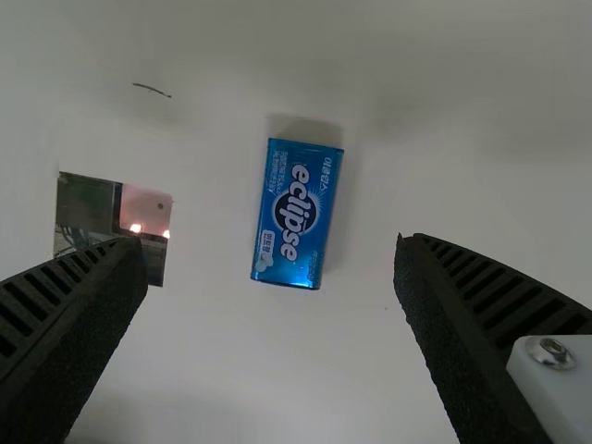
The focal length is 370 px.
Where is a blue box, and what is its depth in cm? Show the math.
Location: (301, 170)
Edges: (284, 285), (306, 144)
Size in pixels = √((306 - 284)² + (285 - 144)²) = 143 px
Real size ≈ 7.8 cm
Depth = focal length · real size / size in pixels = 370 · 7.8 / 143 = 20.2 cm
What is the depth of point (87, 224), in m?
0.227
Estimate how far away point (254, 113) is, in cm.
20.6
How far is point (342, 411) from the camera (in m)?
0.242
